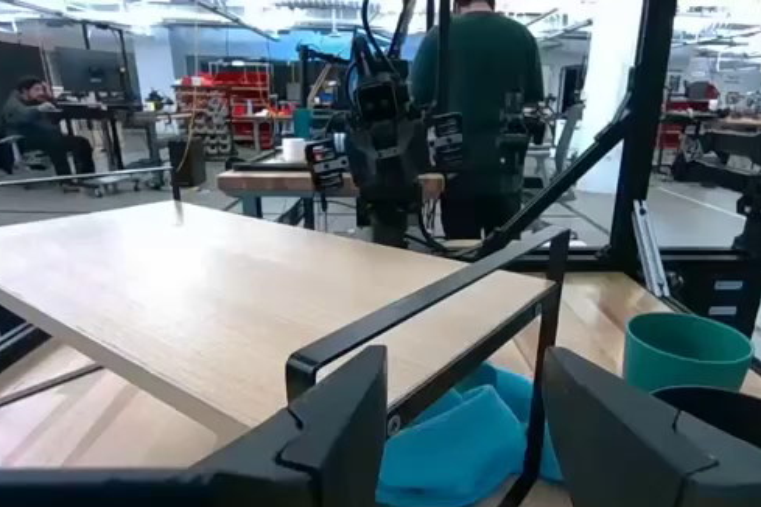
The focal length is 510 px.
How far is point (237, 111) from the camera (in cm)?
442.9
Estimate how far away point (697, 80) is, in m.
3.971
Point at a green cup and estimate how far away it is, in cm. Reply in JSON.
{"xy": [679, 363], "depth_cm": 30.5}
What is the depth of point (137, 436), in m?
0.377
